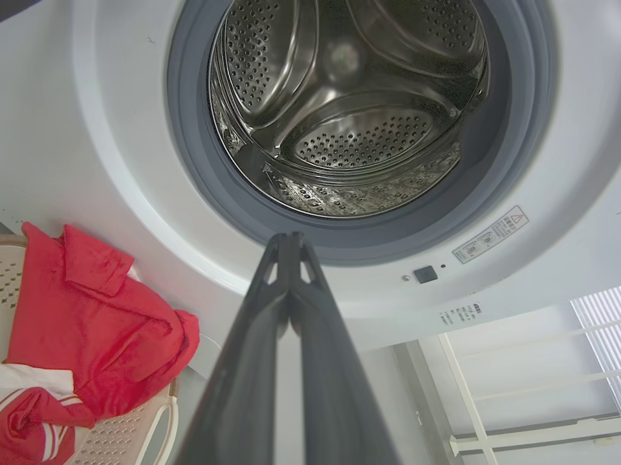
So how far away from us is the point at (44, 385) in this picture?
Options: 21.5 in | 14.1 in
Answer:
14.1 in
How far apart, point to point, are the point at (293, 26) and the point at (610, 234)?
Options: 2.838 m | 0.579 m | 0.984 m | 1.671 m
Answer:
0.579 m
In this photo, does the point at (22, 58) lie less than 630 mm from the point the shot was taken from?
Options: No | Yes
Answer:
Yes
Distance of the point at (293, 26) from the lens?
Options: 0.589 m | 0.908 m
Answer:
0.589 m
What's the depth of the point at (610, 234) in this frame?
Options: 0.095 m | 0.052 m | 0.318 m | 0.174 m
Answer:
0.318 m
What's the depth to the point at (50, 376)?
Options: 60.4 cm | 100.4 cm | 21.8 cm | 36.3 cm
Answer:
36.3 cm
